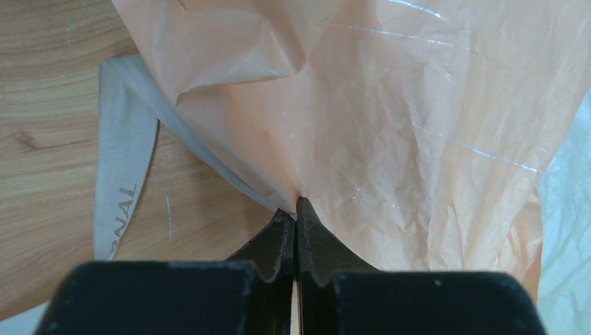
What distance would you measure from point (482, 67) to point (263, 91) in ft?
0.428

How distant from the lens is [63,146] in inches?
5.43

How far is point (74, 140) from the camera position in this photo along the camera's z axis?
0.138m

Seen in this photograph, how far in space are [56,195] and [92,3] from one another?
0.275 ft

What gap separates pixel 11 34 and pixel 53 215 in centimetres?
7.6

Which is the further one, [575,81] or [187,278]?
[575,81]

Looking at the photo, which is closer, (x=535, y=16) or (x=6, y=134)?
(x=6, y=134)

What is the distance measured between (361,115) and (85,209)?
141 mm

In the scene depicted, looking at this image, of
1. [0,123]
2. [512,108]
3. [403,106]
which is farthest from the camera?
[512,108]

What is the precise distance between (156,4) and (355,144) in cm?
11.3

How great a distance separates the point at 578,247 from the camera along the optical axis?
0.249 metres

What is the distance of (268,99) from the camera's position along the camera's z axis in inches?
5.99

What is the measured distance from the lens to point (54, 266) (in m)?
0.149

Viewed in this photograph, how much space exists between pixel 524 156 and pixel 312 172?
0.487 ft

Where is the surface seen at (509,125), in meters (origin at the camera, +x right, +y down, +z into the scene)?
(0.136, -0.026, 0.199)

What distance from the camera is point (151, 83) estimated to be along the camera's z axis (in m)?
0.141

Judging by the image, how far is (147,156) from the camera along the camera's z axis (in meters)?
0.148

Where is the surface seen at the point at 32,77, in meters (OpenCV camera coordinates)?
(-0.107, -0.036, 0.129)

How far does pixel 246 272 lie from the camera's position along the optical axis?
1.35 inches

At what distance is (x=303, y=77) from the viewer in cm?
15.9

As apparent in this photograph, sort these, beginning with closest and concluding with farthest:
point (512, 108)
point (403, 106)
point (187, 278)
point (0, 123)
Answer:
point (187, 278)
point (0, 123)
point (403, 106)
point (512, 108)

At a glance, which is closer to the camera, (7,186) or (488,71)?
(7,186)

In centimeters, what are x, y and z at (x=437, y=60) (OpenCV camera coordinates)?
(7.7, -5.8, 17.2)
